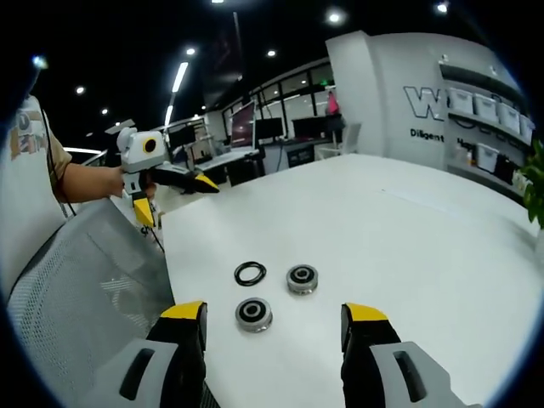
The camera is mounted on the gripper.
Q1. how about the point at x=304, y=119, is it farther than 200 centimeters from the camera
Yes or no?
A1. yes

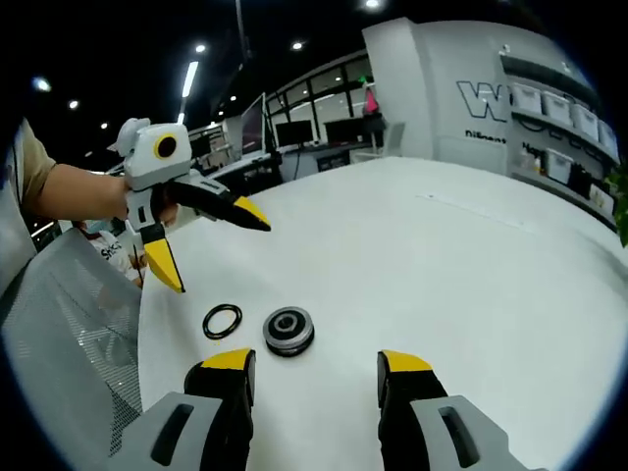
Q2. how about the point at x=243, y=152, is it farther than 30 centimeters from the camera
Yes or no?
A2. yes

